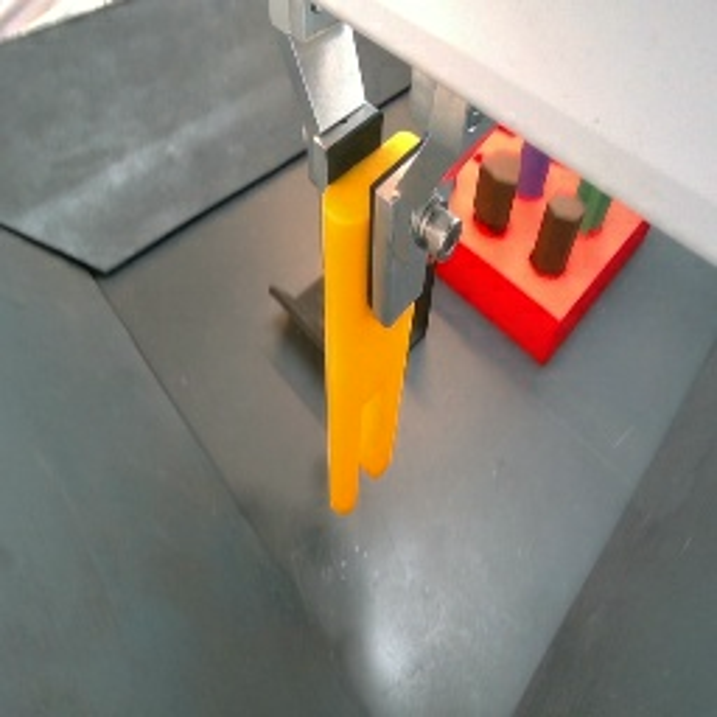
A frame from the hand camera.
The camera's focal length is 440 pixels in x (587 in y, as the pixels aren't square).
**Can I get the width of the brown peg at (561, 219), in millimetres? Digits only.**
26

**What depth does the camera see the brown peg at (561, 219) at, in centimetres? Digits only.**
38.2

